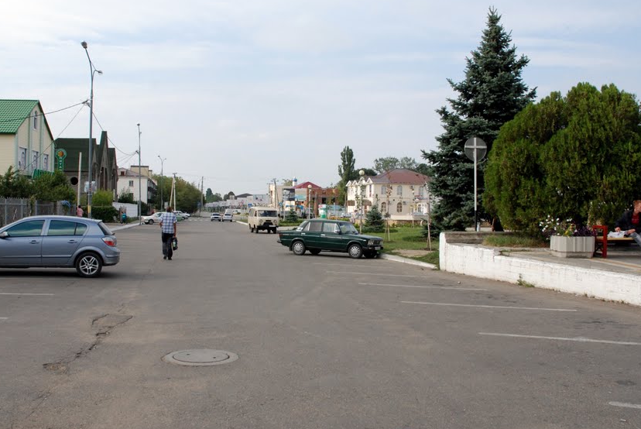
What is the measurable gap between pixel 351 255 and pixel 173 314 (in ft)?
46.9

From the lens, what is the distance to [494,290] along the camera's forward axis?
568 inches

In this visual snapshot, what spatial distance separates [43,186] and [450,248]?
25.4 metres

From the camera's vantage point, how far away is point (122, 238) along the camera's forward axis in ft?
122

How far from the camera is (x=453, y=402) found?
5889 millimetres

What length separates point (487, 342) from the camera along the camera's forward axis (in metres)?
8.60

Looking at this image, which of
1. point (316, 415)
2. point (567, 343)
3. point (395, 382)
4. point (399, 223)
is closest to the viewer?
point (316, 415)

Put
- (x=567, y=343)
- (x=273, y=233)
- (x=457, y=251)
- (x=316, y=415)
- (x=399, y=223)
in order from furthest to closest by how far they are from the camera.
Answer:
(x=399, y=223), (x=273, y=233), (x=457, y=251), (x=567, y=343), (x=316, y=415)

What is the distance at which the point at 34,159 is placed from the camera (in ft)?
167

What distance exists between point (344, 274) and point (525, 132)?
6367 millimetres

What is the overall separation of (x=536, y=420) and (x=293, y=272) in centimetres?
1284

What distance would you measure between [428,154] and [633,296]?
649 inches

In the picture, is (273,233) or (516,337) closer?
(516,337)

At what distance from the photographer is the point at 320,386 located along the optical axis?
6.31 meters

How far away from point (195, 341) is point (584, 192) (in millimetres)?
12085

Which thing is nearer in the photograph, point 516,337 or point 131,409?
point 131,409

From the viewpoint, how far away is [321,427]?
203 inches

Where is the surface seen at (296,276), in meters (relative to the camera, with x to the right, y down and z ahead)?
(-0.61, 1.59, 16.95)

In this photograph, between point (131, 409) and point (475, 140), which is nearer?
point (131, 409)

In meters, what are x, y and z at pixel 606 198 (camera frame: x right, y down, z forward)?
(7.10, -0.40, 16.52)

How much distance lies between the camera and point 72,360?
720 cm

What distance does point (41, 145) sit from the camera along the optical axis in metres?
51.9

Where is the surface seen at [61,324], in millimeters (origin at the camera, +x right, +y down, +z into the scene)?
(-3733, 1580, 9401)
